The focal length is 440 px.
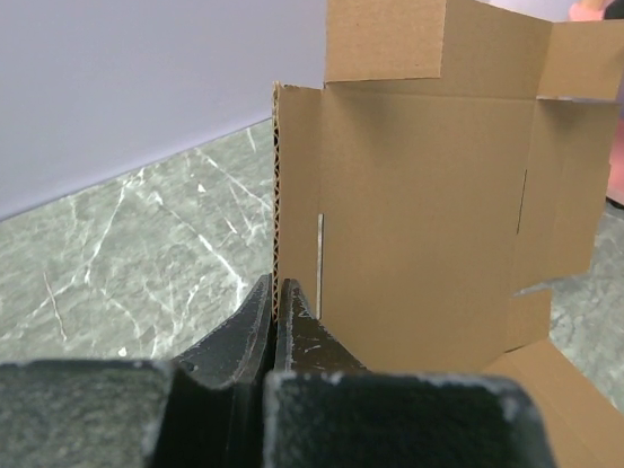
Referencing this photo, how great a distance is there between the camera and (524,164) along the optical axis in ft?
1.182

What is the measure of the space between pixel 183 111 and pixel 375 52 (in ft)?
1.704

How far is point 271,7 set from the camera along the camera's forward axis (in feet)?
2.046

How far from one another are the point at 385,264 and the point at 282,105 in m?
0.140

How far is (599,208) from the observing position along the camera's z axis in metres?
0.452

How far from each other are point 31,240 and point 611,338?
69.3 cm

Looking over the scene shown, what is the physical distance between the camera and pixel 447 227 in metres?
0.308

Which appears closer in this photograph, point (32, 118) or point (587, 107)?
point (587, 107)

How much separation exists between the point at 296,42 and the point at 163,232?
364 millimetres

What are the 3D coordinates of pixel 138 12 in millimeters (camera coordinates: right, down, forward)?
(-209, -266, 523)

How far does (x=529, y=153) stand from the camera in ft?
1.186

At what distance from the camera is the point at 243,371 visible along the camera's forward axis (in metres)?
0.075

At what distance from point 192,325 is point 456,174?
32.1 centimetres

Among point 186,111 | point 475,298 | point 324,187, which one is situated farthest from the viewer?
point 186,111

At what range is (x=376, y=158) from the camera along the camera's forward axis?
9.36 inches

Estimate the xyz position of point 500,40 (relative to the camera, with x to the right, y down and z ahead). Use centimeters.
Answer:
(12.6, -13.0, 29.8)

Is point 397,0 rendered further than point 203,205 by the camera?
No

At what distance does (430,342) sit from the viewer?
339mm

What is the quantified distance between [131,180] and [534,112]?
514mm

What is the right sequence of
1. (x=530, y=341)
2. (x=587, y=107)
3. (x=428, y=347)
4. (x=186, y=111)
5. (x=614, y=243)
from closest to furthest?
(x=428, y=347) → (x=587, y=107) → (x=530, y=341) → (x=614, y=243) → (x=186, y=111)

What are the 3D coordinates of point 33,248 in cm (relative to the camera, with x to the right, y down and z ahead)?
(-35.0, 1.8, 54.0)

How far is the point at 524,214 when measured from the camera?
0.384 metres

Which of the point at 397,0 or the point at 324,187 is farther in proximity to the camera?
the point at 324,187
